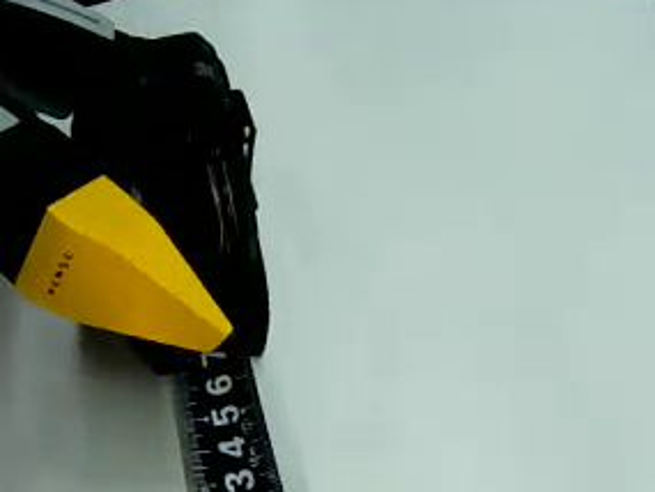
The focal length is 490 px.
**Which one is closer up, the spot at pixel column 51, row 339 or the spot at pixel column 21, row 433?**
the spot at pixel column 21, row 433

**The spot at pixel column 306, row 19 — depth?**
31.7 centimetres

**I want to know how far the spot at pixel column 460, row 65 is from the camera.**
27.2 centimetres

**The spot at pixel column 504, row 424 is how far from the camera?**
14.1 centimetres

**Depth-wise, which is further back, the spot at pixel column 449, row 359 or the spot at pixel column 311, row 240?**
the spot at pixel column 311, row 240

